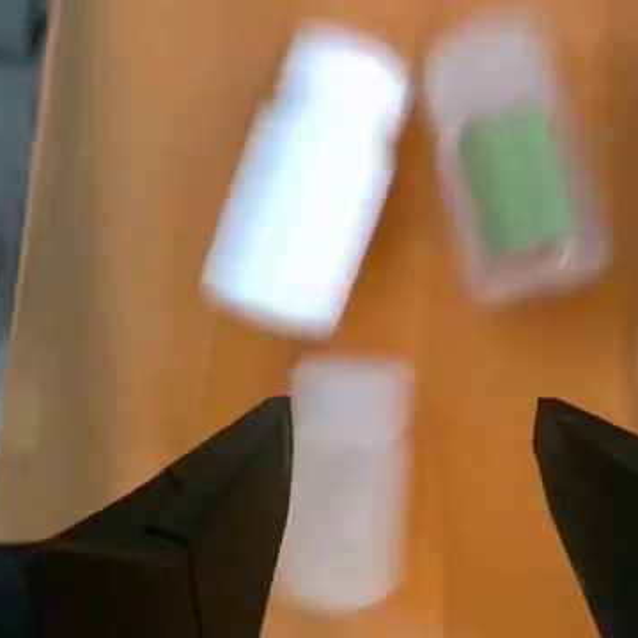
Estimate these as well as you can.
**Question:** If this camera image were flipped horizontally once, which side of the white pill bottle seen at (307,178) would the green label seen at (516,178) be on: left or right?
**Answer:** left

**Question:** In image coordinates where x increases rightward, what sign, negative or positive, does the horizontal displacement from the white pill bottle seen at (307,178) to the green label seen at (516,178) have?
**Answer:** positive

